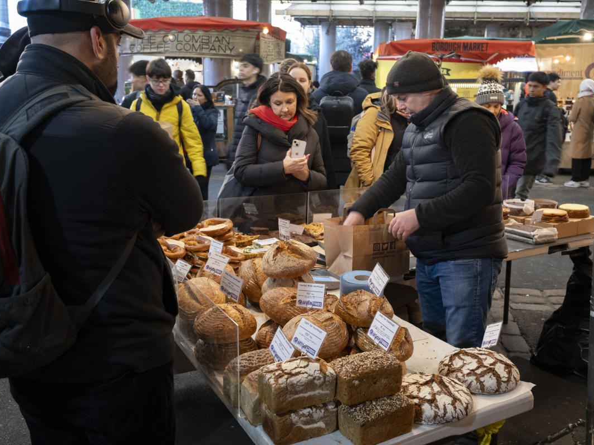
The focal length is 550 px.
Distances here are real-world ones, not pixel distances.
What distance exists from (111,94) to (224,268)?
100 centimetres

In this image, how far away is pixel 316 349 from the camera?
4.99 ft

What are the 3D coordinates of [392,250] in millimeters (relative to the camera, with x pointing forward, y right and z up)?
(2787, 487, -144)

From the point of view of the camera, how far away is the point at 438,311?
262 cm

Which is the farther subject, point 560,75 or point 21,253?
point 560,75

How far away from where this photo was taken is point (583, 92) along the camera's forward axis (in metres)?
9.36

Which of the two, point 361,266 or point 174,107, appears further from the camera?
point 174,107

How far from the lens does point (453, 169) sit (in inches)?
90.2

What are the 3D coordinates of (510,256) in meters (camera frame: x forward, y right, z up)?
(3.13, 1.22, -0.20)

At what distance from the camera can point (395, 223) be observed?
238cm

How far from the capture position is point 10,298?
1196 mm

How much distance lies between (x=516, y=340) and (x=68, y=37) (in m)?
3.59

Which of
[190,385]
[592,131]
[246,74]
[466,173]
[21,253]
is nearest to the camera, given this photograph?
[21,253]

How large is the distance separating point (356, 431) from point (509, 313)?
11.2ft

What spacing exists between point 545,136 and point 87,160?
272 inches

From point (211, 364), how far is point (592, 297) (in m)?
1.46

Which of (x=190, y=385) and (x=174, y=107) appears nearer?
(x=190, y=385)

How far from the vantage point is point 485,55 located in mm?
12539

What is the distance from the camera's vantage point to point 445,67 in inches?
555

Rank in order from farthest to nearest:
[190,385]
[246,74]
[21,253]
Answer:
[246,74]
[190,385]
[21,253]

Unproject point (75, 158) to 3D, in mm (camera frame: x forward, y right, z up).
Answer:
(1263, -511, 149)

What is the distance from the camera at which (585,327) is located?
328 centimetres

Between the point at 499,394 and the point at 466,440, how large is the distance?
0.65 m
